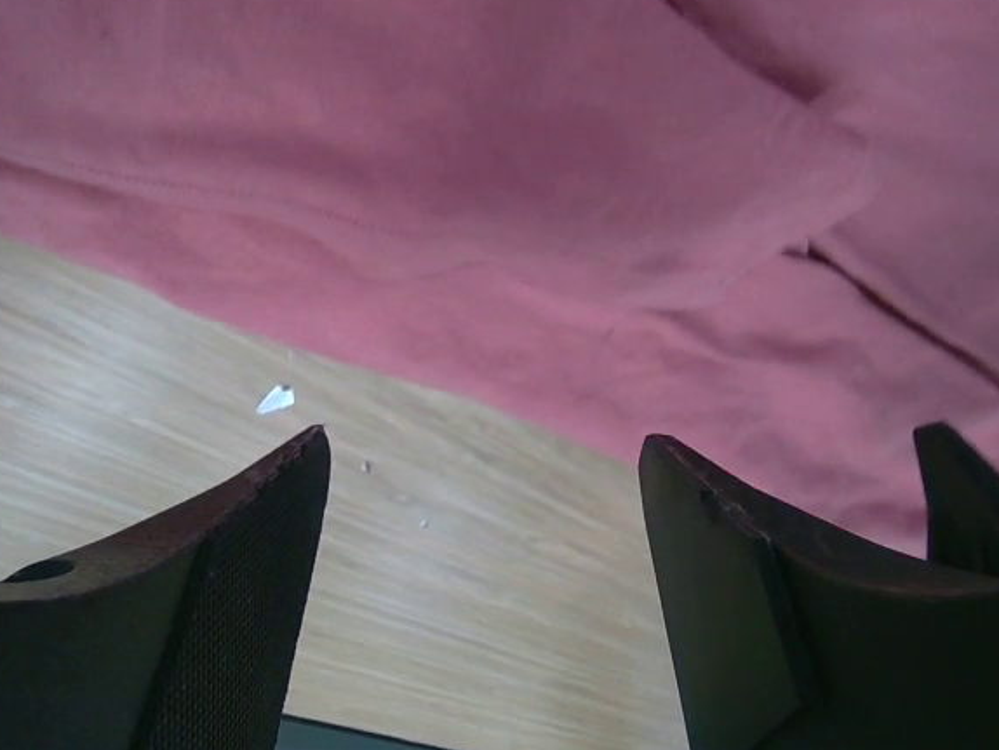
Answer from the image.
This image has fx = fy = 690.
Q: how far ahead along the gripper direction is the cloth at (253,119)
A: About 5.8 cm
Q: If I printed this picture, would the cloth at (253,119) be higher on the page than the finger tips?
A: Yes
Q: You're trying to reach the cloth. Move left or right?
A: Left
